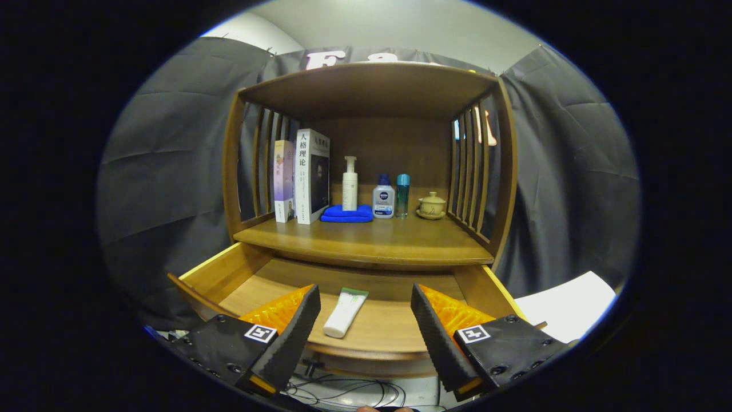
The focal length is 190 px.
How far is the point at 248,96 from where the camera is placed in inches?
11.37

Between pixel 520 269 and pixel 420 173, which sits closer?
pixel 420 173

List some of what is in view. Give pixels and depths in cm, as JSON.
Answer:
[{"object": "pulled-out wooden drawer", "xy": [229, 274], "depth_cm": 28.8}]

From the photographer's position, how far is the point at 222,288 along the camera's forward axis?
0.259 metres

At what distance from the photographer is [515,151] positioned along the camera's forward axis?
218 mm

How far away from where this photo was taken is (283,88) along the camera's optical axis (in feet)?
0.976

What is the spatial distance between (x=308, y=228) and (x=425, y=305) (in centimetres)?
36.2

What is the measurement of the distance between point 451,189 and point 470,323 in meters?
0.556

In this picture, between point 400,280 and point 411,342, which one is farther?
point 400,280

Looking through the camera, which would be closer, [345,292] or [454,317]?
[454,317]

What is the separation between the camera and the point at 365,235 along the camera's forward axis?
393mm

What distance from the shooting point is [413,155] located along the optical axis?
58.9cm

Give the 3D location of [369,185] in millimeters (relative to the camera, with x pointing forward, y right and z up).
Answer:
(629, -1, 109)

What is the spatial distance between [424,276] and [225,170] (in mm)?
525

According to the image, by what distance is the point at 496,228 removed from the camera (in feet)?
0.910

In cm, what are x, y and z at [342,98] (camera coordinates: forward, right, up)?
(39.6, -7.1, 34.4)

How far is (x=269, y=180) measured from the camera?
18.31 inches

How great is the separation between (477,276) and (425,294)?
237 millimetres
